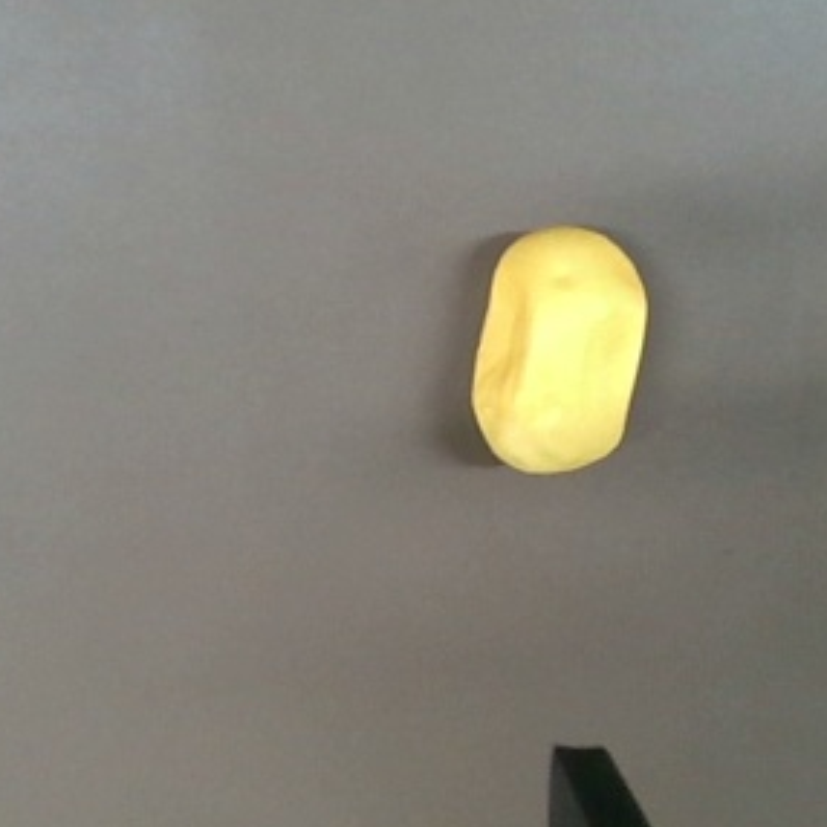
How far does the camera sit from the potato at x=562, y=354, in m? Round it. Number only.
0.42

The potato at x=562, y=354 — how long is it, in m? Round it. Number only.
0.09

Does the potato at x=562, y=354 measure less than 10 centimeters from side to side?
Yes

